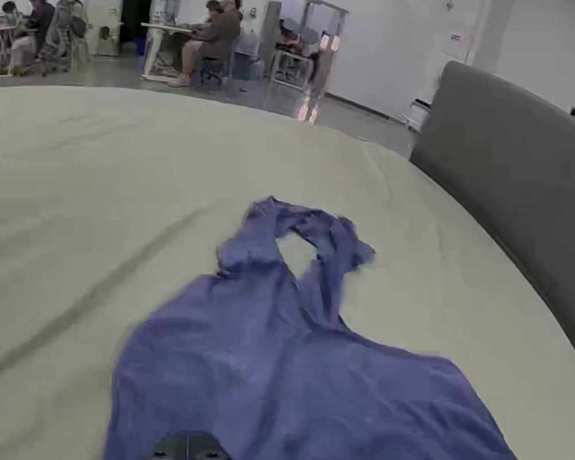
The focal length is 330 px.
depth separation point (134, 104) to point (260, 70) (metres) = 5.05
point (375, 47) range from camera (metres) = 6.78
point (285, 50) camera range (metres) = 6.47
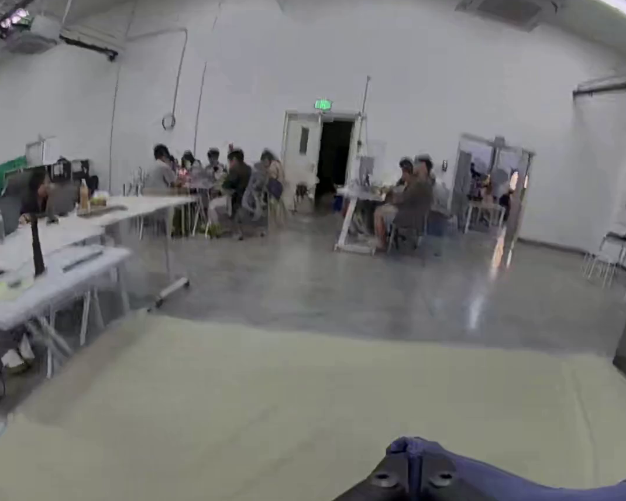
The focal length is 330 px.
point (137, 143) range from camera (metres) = 7.05
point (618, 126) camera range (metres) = 5.10
